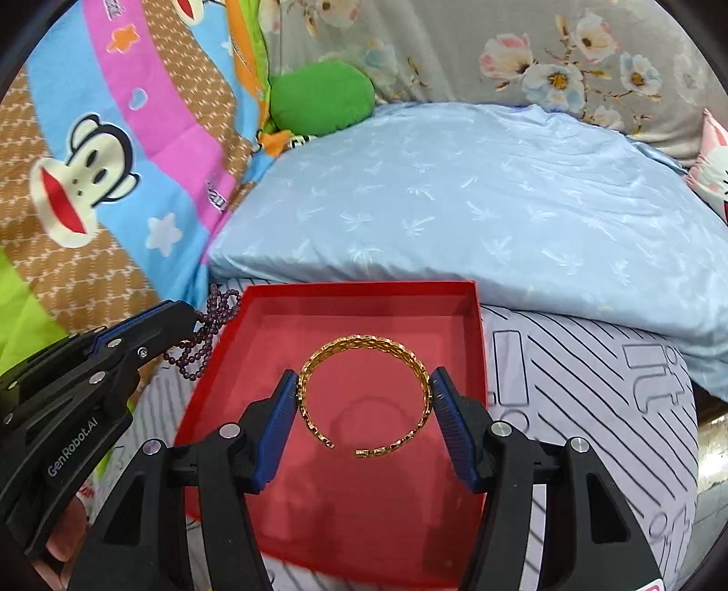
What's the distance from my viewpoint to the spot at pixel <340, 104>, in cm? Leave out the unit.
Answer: 68.6
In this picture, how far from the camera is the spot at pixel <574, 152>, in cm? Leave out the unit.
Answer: 44.7
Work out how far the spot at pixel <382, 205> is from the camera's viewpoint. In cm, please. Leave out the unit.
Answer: 37.1
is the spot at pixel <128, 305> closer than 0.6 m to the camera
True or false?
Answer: true
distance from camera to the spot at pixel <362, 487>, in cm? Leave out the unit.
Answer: 18.3
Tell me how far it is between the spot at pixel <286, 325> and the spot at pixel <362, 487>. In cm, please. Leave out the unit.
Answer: 19.0
